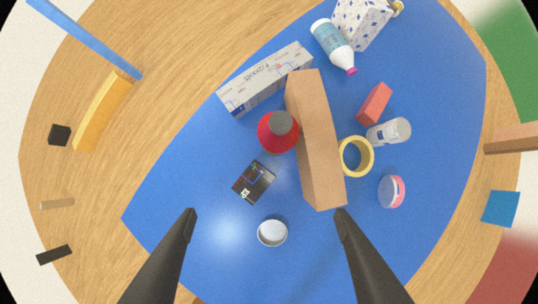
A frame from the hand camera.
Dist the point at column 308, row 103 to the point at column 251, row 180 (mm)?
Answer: 195 mm
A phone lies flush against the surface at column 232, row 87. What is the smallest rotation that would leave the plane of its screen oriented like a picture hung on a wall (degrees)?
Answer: 90°
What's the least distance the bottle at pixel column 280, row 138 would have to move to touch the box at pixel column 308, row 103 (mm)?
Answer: 8 mm
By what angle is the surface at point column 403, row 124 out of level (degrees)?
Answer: 0°
